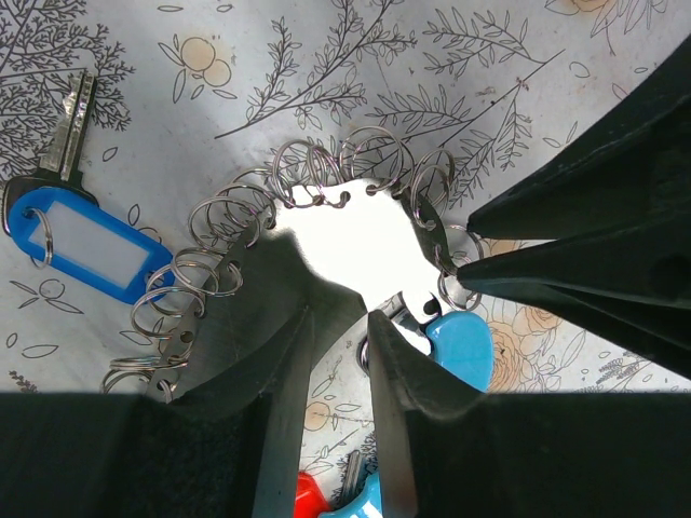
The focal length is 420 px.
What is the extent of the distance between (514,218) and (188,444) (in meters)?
0.12

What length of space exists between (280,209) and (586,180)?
0.306 feet

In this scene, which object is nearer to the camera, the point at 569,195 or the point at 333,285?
the point at 569,195

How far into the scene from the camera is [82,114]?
0.401ft

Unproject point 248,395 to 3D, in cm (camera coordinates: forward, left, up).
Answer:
(7.6, 1.8, -2.4)

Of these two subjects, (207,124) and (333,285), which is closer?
(207,124)

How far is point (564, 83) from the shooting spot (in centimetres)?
16.8

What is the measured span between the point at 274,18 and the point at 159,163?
2.32 inches

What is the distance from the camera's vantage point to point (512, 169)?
0.17 metres

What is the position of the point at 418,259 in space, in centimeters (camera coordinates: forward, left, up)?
(16.0, -2.7, 0.2)

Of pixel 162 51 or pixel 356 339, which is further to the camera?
pixel 356 339

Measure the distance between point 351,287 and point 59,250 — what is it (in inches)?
3.74

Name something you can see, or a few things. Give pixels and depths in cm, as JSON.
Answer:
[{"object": "metal key", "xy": [70, 119], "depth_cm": 12.2}, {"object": "glossy blue plastic tag", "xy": [92, 243], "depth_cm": 12.9}]

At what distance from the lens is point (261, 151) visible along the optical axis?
140mm

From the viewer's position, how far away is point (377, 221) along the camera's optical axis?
0.15m

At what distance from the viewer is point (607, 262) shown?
0.09 m

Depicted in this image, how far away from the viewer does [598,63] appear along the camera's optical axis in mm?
171

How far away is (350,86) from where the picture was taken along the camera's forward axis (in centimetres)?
14.4
